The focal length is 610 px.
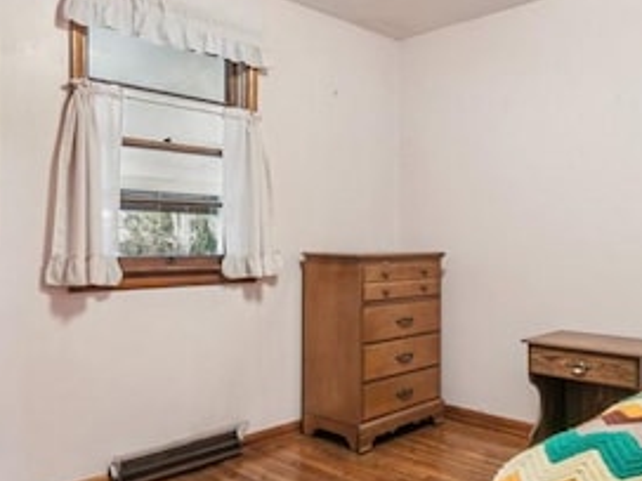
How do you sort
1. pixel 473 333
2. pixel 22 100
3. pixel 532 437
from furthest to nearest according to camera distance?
pixel 473 333 > pixel 532 437 > pixel 22 100

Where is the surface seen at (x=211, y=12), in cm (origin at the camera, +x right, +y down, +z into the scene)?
(-52, -111, 304)

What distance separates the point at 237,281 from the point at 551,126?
6.10ft

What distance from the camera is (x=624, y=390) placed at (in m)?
2.62

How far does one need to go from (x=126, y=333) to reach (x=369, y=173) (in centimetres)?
178

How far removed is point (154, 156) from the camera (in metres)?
2.95

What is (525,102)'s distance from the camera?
3300 mm

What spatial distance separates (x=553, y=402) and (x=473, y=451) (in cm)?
48

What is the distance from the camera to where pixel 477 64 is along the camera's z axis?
3538mm

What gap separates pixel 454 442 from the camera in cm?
320

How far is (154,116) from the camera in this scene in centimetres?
294

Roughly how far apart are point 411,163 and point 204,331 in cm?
173

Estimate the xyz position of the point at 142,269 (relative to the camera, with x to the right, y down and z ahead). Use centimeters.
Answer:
(-79, 13, 283)

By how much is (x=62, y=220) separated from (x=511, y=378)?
94.5 inches

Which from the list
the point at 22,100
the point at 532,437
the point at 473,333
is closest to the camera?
the point at 22,100

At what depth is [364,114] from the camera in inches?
150

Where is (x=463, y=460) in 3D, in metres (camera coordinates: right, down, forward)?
(0.71, 1.08, 2.92)

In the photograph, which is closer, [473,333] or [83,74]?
[83,74]

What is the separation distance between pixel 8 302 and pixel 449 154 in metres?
2.46

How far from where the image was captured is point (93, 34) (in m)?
2.74

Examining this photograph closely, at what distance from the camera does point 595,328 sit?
9.80 feet

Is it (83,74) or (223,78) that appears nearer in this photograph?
(83,74)

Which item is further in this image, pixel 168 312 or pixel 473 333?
pixel 473 333
